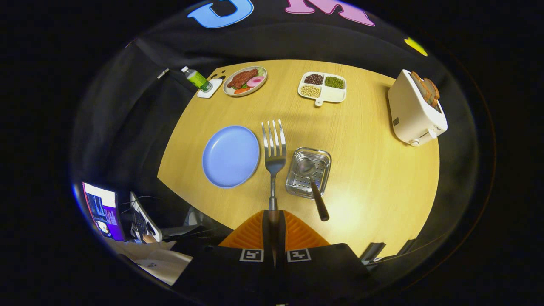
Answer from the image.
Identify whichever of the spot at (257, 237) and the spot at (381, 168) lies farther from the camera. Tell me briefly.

I think the spot at (381, 168).

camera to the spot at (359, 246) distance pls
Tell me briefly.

I'd estimate 23.0 cm.

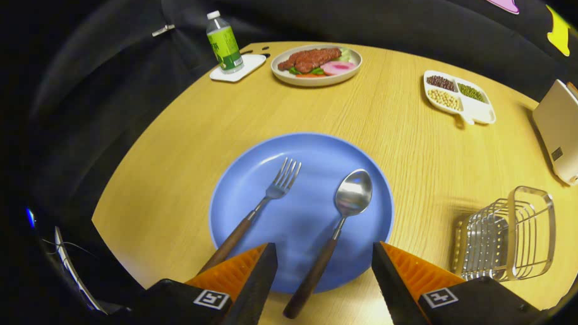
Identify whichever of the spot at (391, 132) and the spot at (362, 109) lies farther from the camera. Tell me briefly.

I think the spot at (362, 109).

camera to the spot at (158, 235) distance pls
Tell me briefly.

I'd estimate 24.3 cm.

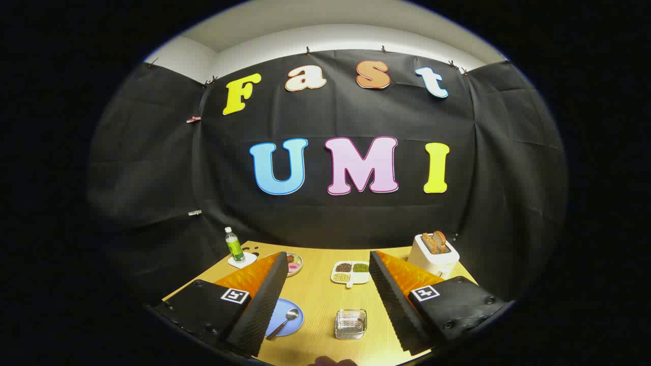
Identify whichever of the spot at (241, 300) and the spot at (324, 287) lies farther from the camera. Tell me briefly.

I think the spot at (324, 287).

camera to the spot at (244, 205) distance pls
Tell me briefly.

I'd estimate 85.0 cm.

